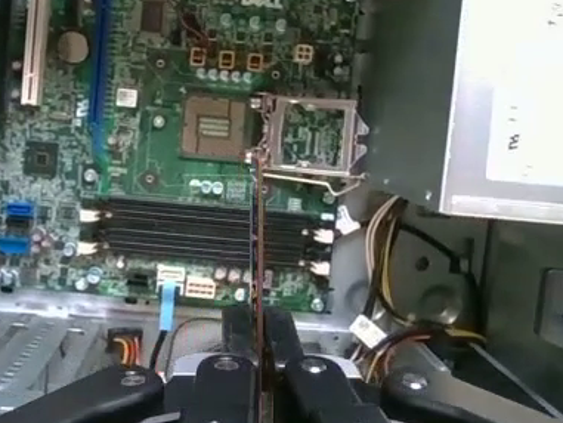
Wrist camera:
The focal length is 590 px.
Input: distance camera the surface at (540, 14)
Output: It's roughly 9.7in from the lens.
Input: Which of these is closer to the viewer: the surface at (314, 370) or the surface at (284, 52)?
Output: The surface at (314, 370) is nearer the lens.
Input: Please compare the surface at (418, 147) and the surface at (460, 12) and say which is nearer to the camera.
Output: It looks like the surface at (460, 12) is nearer.
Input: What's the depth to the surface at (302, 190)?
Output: It's roughly 15.4in from the lens.
